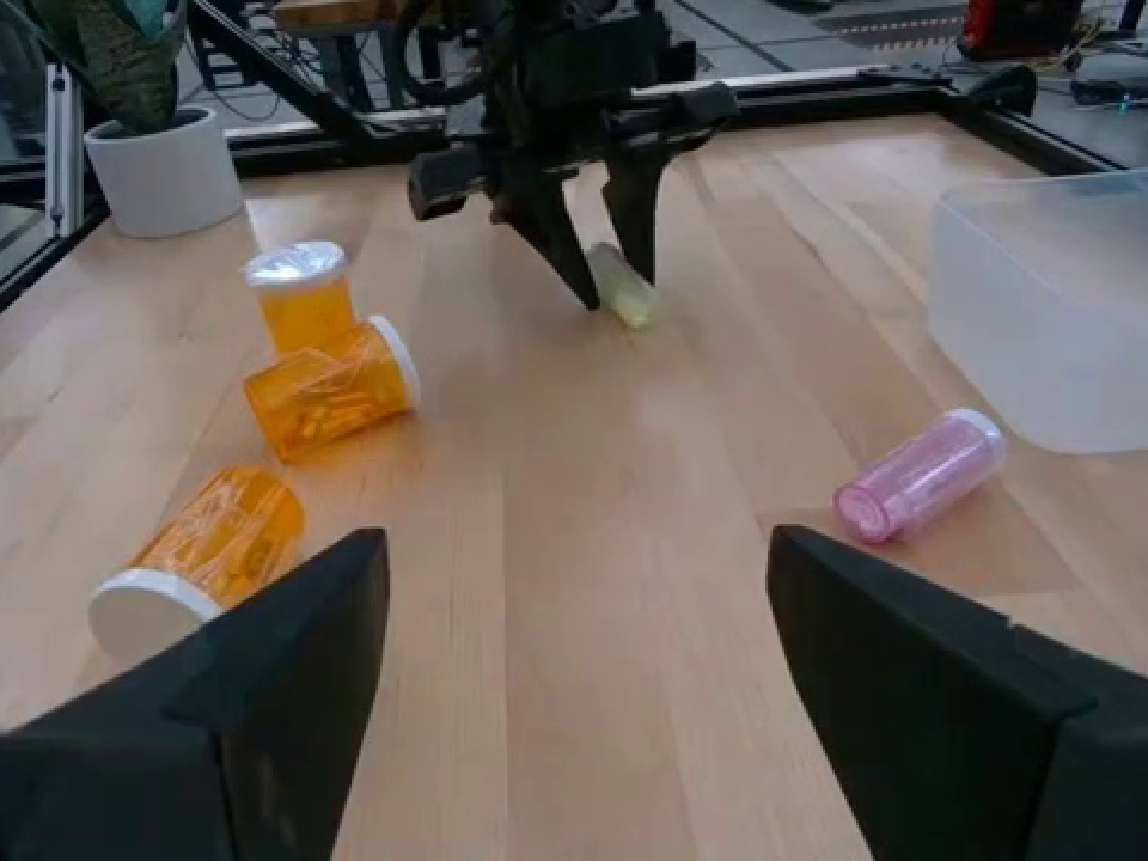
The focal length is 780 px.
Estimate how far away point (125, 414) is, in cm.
38.7
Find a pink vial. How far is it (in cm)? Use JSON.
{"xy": [936, 467], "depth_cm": 27.4}
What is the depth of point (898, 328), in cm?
38.9
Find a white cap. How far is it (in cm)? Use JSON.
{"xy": [297, 266], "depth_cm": 34.3}
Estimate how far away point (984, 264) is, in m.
0.322
